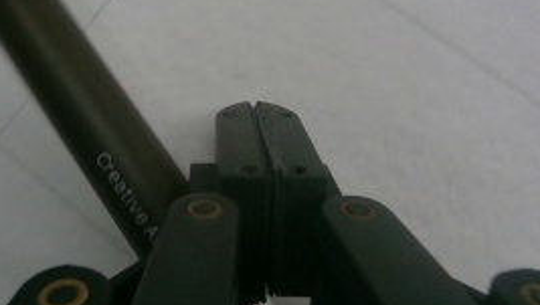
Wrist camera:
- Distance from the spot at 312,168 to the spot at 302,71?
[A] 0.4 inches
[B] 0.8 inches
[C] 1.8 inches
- C
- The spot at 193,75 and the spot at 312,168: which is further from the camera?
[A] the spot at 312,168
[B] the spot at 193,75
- B
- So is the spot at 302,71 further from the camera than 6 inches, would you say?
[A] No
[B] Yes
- A
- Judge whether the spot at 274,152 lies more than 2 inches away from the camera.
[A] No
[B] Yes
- B
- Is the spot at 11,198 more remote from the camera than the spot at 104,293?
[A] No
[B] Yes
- B
